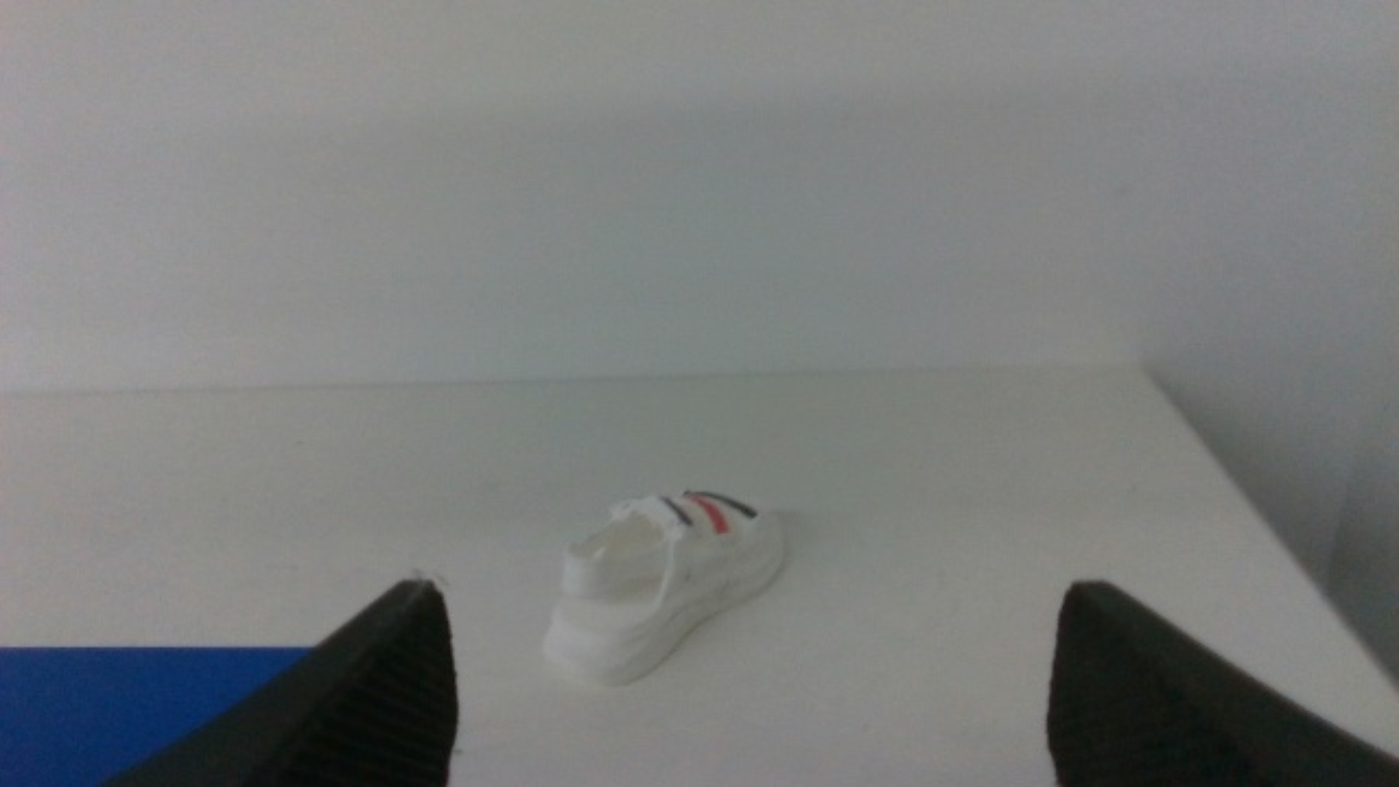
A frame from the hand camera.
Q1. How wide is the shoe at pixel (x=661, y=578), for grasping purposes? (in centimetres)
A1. 6 centimetres.

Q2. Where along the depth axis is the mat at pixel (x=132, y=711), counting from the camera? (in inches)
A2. 15 inches.

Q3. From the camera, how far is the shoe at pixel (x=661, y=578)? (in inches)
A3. 17 inches.

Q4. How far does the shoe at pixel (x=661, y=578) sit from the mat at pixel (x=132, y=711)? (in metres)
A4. 0.21 metres.

